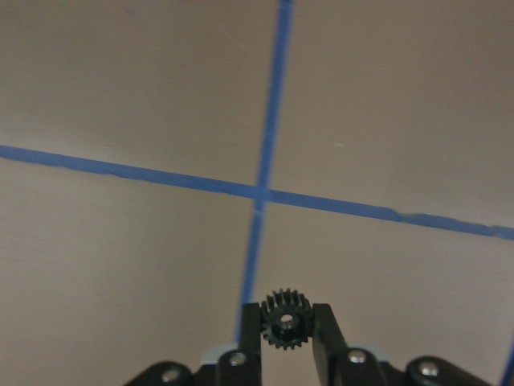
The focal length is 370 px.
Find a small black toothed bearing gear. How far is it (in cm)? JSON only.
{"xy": [286, 310], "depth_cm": 14.6}
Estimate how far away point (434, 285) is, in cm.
31.3
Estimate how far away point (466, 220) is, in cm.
30.2
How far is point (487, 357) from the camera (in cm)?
32.9
